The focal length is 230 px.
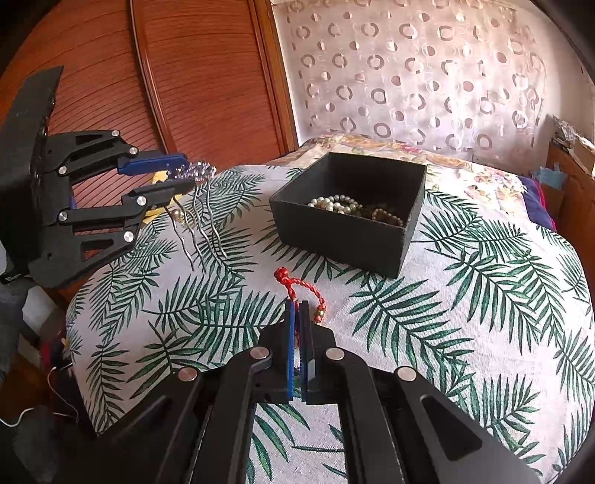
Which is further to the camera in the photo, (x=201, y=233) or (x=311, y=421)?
(x=201, y=233)

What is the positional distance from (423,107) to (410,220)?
1910 millimetres

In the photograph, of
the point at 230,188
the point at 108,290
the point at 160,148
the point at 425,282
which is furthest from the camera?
the point at 160,148

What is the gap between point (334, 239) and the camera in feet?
0.631

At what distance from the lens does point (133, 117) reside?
589 mm

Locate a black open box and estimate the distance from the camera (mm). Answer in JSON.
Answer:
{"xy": [335, 238], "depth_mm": 192}

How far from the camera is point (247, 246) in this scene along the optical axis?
0.255 m

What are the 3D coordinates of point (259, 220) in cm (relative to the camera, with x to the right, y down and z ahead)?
(-4.7, -4.0, 29.0)

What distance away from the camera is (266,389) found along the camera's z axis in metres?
0.065

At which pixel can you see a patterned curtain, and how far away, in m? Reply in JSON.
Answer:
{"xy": [409, 75], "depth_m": 1.242}

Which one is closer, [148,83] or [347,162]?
[347,162]

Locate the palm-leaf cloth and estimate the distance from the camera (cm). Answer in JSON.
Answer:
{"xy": [465, 298], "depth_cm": 15.1}

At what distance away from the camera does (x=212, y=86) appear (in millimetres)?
796

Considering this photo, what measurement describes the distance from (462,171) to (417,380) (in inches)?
48.48

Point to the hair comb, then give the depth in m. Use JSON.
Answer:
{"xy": [203, 223], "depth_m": 0.312}

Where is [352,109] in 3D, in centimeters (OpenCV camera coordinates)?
(50.2, -127.5, 173.6)

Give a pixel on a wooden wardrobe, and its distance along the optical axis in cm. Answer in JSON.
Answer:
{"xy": [186, 75], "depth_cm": 66.4}

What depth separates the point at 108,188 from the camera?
1.996 ft

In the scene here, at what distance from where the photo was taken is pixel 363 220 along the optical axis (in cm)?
16.1

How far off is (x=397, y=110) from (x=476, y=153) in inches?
30.34

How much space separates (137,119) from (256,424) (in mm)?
976

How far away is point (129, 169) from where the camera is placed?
13.5cm

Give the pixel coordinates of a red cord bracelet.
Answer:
(292,281)
